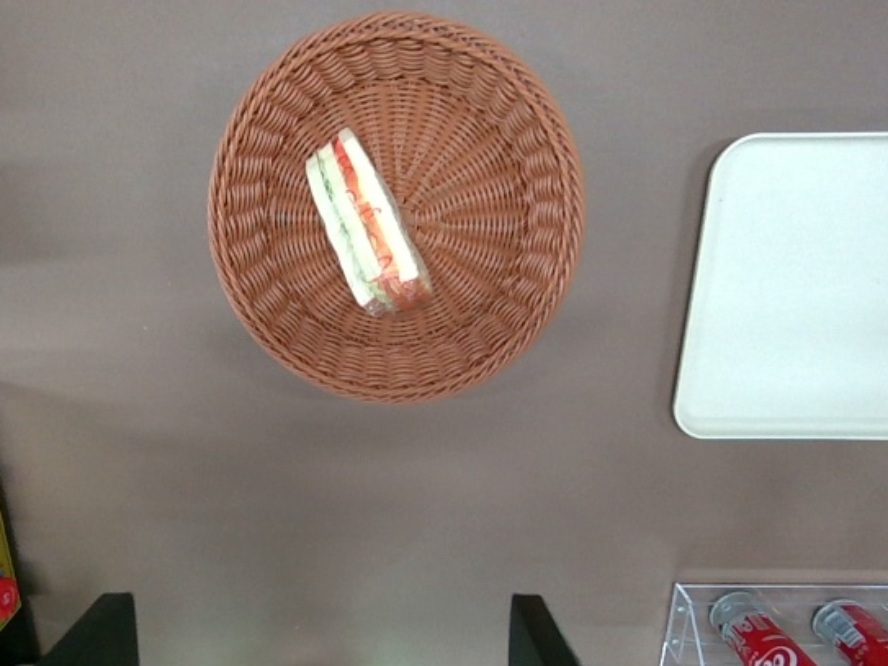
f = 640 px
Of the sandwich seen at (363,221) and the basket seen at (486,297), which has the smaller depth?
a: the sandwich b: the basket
a
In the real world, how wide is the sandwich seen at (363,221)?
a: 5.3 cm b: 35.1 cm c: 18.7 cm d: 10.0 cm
a
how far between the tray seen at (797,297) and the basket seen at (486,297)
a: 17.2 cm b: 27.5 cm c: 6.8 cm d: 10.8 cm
b
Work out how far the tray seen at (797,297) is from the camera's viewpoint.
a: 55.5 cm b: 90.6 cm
a
